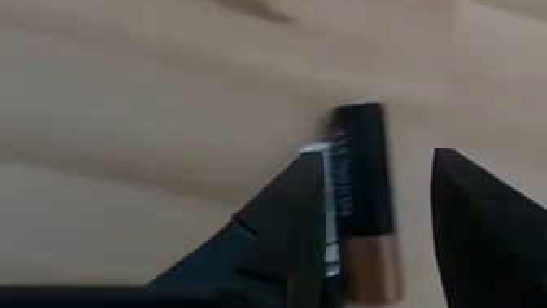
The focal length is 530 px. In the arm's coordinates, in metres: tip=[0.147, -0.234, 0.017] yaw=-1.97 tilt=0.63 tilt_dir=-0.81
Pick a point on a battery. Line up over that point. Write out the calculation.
Battery: at (360, 202)
Going straight down, the gripper lands at: (335, 173)
Gap right in the image ≈ 0.005 m
Gap up in the image ≈ -0.008 m
Image right, in the arm's axes = (cos(yaw), sin(yaw)) = (cos(-1.97), sin(-1.97)) = (-0.389, -0.921)
Image up, in the arm's axes = (-sin(yaw), cos(yaw)) = (0.921, -0.389)
Move = gap right * image right + gap up * image up = 0.005 * (-0.389, -0.921) + (-0.008) * (0.921, -0.389) = (-0.009, -0.001) m
New position = tip + move = (0.147, -0.234) + (-0.009, -0.001) = (0.138, -0.235) m
Length of the move = sqrt((-0.009)^2 + (-0.001)^2) = 0.009 m
Lined up to begin with (within 0.02 m)? 0.009 < 0.02, so yes
